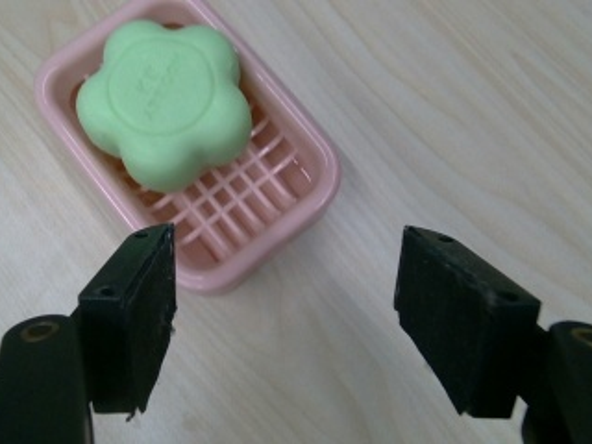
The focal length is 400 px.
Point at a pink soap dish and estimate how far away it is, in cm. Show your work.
Position in the image: (254, 200)
Opposite edges: (95, 27), (281, 245)
Size in the image = √((281 − 95)² + (245 − 27)²) = 287 px
Physical size ≈ 12.1 cm
Depth = focal length × physical size / size in the image = 400 × 12.1 / 287 = 16.9 cm
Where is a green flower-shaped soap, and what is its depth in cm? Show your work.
Position in the image: (161, 106)
Opposite edges: (92, 140), (238, 59)
Size in the image = √((238 − 92)² + (140 − 59)²) = 167 px
Physical size ≈ 6.3 cm
Depth = focal length × physical size / size in the image = 400 × 6.3 / 167 = 15.1 cm
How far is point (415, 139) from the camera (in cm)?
19.7
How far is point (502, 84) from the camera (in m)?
0.202
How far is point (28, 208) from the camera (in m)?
0.190
